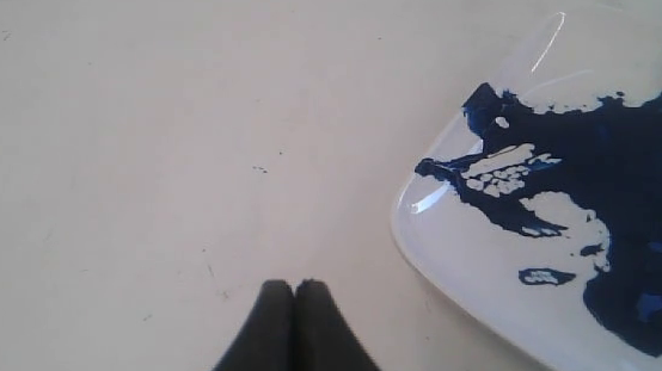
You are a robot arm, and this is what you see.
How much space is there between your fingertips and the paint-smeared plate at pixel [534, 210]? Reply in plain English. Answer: roughly 20.2 cm
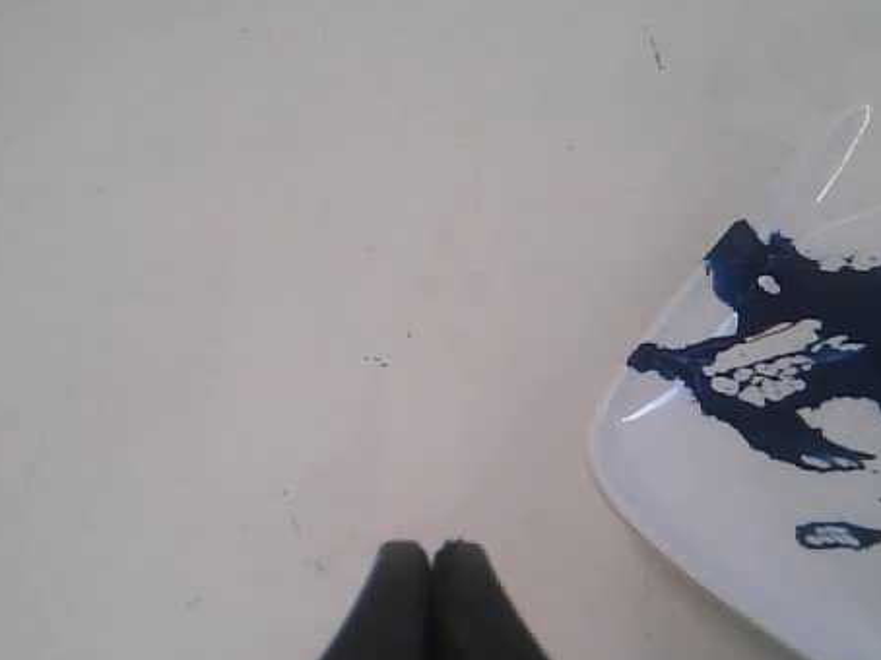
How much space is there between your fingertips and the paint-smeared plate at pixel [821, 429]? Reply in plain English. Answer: roughly 20.2 cm
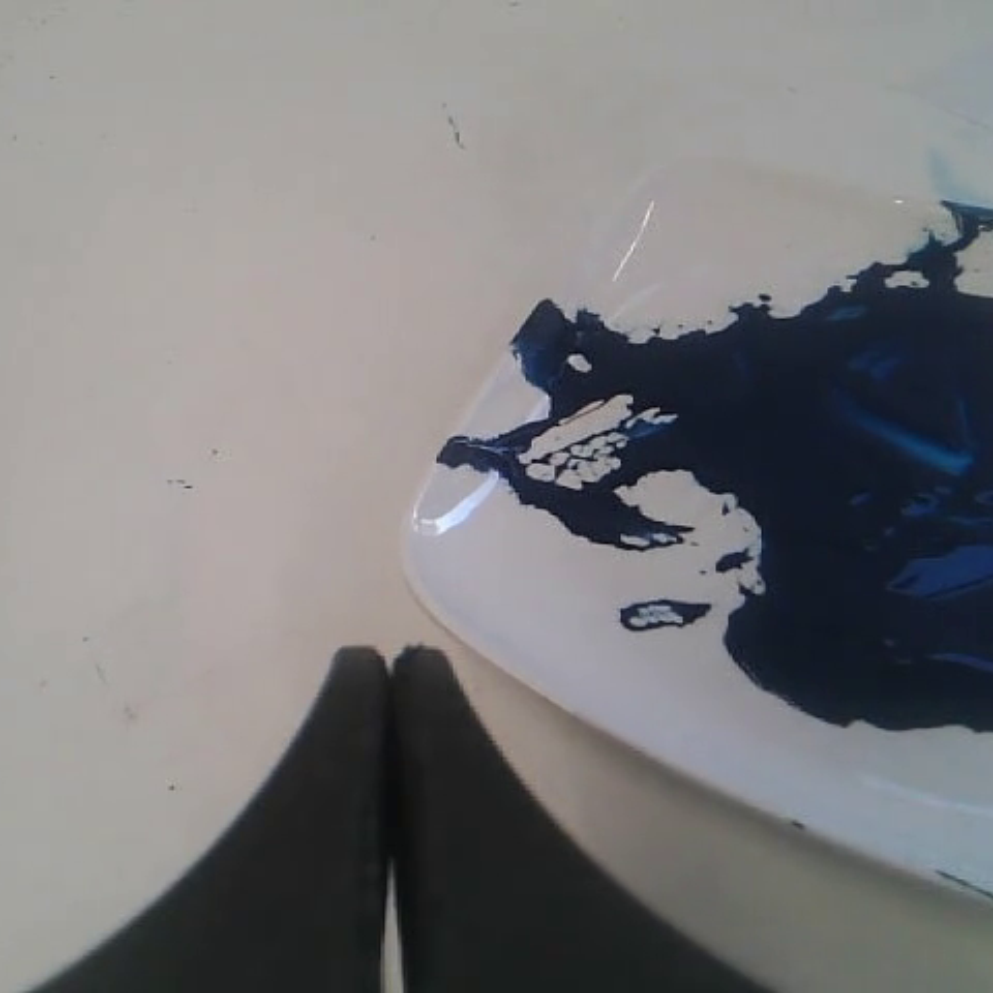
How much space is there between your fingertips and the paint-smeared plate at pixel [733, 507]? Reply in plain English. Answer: roughly 19.8 cm
